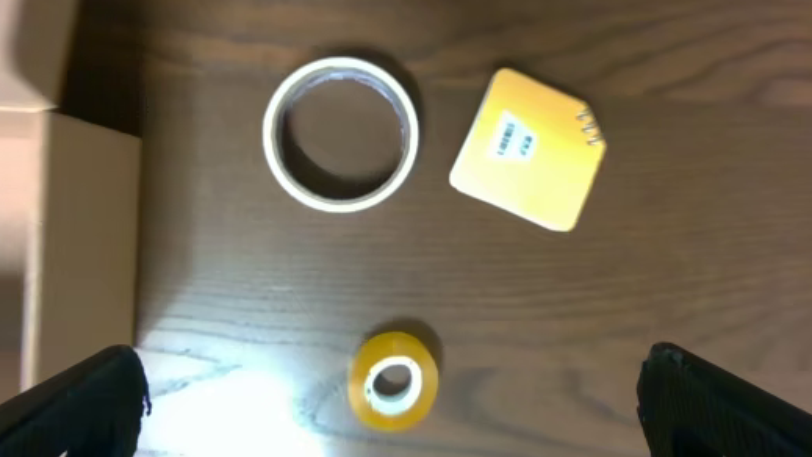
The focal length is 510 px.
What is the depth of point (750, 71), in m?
0.337
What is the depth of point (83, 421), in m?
0.076
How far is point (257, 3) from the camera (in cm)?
31.6
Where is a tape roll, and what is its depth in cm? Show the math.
Location: (335, 68)
Endpoints: (263, 134), (418, 134)
Size in the image = 418 − 263 = 155 px
Actual size ≈ 9.0 cm
Distance from the camera = focal length × actual size ÷ size in the image = 510 × 9.0 ÷ 155 = 29.6 cm
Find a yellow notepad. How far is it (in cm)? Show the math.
Location: (534, 149)
Endpoints: (473, 125), (592, 177)
Size in the image = √((592 − 473)² + (177 − 125)²) = 130 px
Actual size ≈ 8.1 cm
Distance from the camera = focal length × actual size ÷ size in the image = 510 × 8.1 ÷ 130 = 31.8 cm
